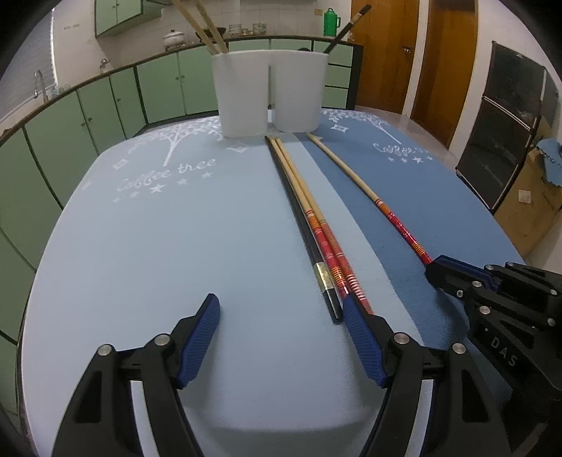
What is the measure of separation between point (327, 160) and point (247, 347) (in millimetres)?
207

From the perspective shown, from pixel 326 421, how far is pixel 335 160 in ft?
0.778

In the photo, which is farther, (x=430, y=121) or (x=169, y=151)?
(x=430, y=121)

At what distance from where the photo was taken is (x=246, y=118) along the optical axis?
0.251 metres

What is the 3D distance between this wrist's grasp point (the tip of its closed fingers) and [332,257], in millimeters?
43

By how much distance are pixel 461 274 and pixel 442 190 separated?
0.518 ft

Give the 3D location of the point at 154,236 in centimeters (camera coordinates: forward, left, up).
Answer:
(15.7, 10.5, 0.2)

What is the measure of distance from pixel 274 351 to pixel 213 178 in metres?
0.171

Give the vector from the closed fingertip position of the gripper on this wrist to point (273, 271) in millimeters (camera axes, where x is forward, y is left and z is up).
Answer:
(9, 5, 14)

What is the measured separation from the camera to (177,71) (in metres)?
1.352

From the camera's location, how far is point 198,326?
8.5cm

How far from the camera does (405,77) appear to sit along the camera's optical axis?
70.95 inches

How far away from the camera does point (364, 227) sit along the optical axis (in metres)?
0.166

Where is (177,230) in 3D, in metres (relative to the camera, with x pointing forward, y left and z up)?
(0.161, 0.084, 0.007)

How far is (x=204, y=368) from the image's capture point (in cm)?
9.8

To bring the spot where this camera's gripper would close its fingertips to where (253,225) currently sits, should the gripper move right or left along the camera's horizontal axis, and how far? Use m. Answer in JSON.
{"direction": "left", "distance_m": 0.021}

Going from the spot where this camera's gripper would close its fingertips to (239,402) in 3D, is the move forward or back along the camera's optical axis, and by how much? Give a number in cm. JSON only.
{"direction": "back", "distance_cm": 4.3}

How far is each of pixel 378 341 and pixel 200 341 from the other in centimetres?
7.5

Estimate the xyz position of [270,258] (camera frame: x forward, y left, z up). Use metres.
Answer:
(0.146, 0.007, -0.014)

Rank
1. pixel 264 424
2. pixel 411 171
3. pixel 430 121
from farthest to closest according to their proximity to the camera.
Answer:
pixel 430 121, pixel 411 171, pixel 264 424

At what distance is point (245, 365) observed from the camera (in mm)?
101

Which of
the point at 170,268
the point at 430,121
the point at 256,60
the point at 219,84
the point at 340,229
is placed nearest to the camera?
the point at 170,268

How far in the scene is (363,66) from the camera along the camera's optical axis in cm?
177.6

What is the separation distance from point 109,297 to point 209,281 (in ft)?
0.280

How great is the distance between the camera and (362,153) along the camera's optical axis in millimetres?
249

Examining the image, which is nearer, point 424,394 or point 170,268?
point 424,394
